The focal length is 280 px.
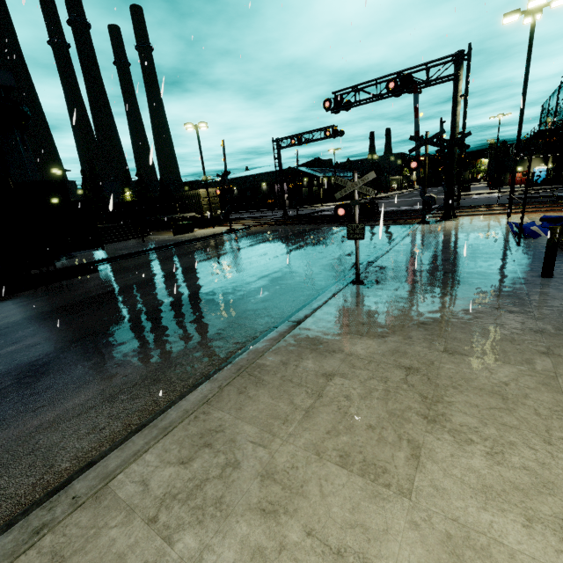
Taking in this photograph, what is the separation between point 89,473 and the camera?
112 inches

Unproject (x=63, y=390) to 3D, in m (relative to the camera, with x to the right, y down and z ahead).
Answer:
(-3.71, 1.85, 4.80)

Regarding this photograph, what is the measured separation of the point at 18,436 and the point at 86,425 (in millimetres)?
900

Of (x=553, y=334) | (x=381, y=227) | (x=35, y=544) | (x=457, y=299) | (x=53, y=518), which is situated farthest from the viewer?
(x=457, y=299)

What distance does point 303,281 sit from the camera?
936 centimetres

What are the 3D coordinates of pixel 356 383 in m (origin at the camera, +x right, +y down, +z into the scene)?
(1.01, 1.37, 3.77)

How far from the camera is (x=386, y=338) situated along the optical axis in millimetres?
4812

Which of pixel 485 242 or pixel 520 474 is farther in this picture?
pixel 485 242

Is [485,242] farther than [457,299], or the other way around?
[485,242]

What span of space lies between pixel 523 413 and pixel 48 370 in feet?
24.8

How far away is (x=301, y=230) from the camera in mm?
22188

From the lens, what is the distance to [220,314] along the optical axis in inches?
288

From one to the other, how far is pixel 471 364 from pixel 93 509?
462 cm

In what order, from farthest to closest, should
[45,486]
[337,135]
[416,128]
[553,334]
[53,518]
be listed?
1. [337,135]
2. [416,128]
3. [553,334]
4. [45,486]
5. [53,518]

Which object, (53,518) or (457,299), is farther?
(457,299)

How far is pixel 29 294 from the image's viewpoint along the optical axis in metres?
11.6

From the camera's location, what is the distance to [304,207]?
56312 mm

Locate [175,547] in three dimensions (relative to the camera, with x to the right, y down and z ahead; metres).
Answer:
(-0.82, 2.05, 2.17)

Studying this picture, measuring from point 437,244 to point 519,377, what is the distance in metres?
8.74

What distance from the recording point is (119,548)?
86.9 inches

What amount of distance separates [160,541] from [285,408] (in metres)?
1.67

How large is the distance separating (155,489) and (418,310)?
17.1 ft

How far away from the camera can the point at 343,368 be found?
4133 millimetres
